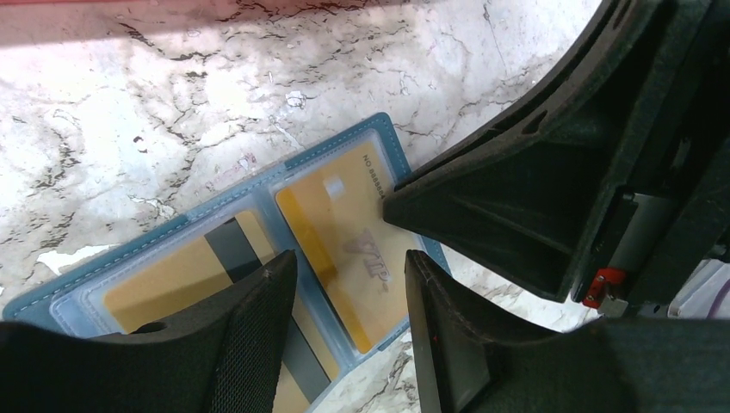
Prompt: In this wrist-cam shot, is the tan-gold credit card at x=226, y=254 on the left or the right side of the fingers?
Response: left

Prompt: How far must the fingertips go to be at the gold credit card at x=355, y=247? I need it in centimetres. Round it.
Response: 2 cm

